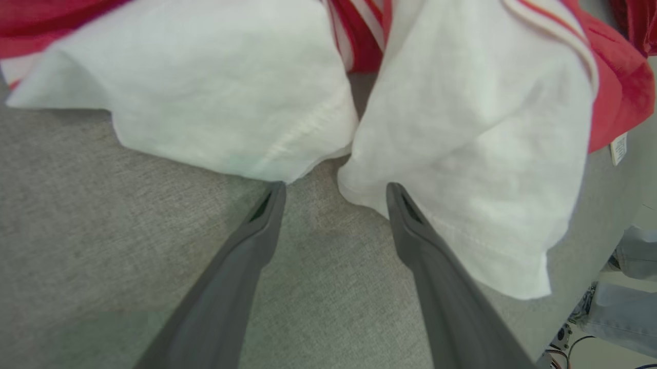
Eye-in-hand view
**Let me know the depth of the spot at (66, 313). Give it in centimeters. Answer in JSON.**
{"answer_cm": 8.8}

**Could you estimate how far the spot at (546, 135) is from the camera (centimeters)? Answer in JSON.**
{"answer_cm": 8.6}

**Along the viewing direction, how far away is the spot at (526, 77) (centimeters)? Answer in JSON.**
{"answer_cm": 7.9}

**Would you say the spot at (105, 299) lies more than 6 centimeters from where the camera is? Answer in JSON.**
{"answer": true}

**Need depth of the spot at (425, 159) from the camera. Give it in centimeters. Answer in JSON.**
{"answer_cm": 9.1}

**How far away from the viewer does the spot at (96, 113) sit (centimeters)? Answer in JSON.**
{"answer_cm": 9.9}

**What distance is the spot at (370, 31) from the camera at (centimeters)? Answer in JSON.**
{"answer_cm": 11.3}

**How much is the distance from the spot at (526, 77) to the spot at (66, 313) (centimeters)? Answer in JSON.**
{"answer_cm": 18.4}

